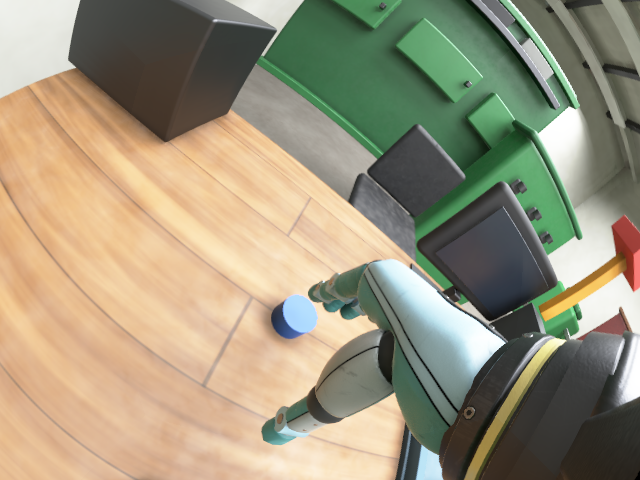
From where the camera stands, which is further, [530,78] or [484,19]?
[530,78]

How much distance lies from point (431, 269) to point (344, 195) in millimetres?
1042

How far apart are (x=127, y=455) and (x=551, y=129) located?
5.486 m

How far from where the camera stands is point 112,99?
291mm

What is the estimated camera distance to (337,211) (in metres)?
0.501

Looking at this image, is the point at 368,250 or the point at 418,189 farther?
the point at 418,189

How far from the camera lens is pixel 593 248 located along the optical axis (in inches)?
109.50

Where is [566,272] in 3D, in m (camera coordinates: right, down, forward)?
(4.470, 0.589, 3.157)

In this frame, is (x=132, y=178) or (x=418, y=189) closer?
(x=132, y=178)

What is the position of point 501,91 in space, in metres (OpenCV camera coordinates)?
(1.486, -1.215, 1.506)

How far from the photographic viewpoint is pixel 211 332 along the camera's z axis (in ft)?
0.785

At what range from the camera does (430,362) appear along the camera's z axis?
6.8cm

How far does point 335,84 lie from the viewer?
1.907 m

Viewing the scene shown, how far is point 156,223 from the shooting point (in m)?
0.260

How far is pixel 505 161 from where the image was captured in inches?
56.75

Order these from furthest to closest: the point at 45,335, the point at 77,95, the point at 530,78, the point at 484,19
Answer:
1. the point at 530,78
2. the point at 484,19
3. the point at 77,95
4. the point at 45,335

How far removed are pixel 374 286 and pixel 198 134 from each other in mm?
400

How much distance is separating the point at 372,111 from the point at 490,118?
3.274ft

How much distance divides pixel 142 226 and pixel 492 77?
2.384 m

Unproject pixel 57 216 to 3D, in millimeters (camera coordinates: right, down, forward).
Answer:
(-285, -26, 177)

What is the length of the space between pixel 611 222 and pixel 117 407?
19.859 feet

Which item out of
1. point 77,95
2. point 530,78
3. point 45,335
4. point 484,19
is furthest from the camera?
point 530,78

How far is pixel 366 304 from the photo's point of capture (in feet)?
0.391
